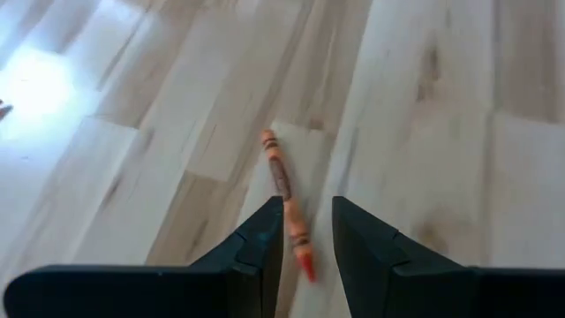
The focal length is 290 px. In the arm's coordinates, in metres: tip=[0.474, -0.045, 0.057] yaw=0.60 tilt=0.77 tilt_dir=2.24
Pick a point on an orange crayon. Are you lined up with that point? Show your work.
Orange crayon: pixel (295, 222)
Spot straight below the gripper: (309, 235)
Offset right in the image ≈ -0.007 m
Offset up in the image ≈ 0.007 m
Image right, in the arm's axes = (cos(yaw), sin(yaw)) = (cos(0.60), sin(0.60)) = (0.825, 0.565)
Image up, in the arm's axes = (-sin(yaw), cos(yaw)) = (-0.565, 0.825)
Move = offset right * image right + offset up * image up = -0.007 * (0.825, 0.565) + 0.007 * (-0.565, 0.825) = (-0.010, 0.002) m
Target = tip + move = (0.474, -0.045) + (-0.010, 0.002) = (0.464, -0.043) m
Distance to move = sqrt((-0.010)^2 + 0.002^2) = 0.010 m
Lined up (within 0.02 m)? 0.010 < 0.02, so yes
